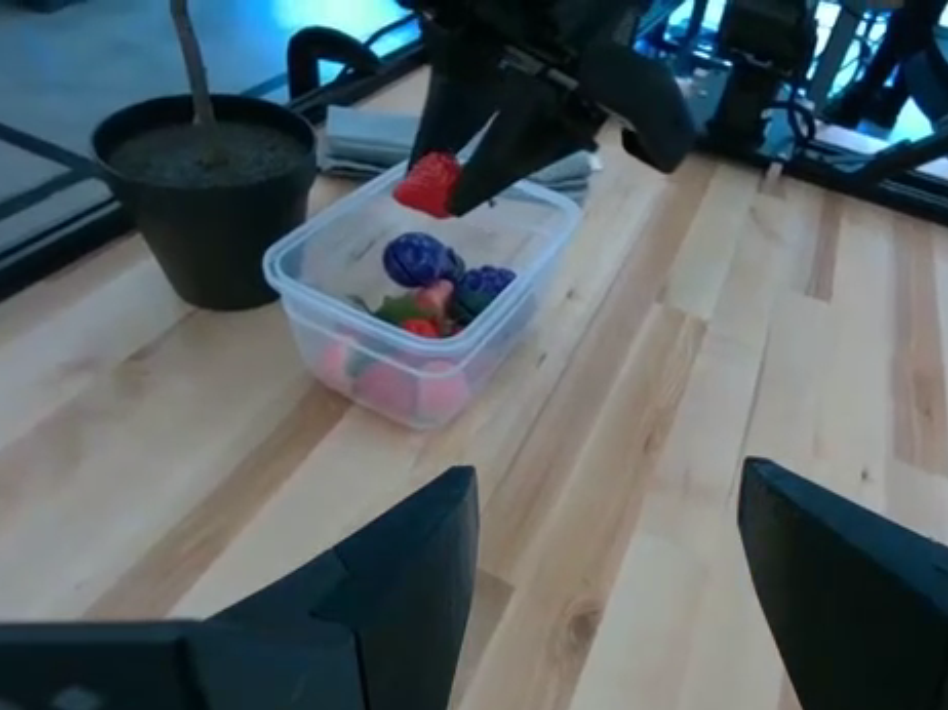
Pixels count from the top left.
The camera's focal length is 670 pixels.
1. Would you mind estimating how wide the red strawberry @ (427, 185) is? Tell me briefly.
Looks like 1.0 inches.
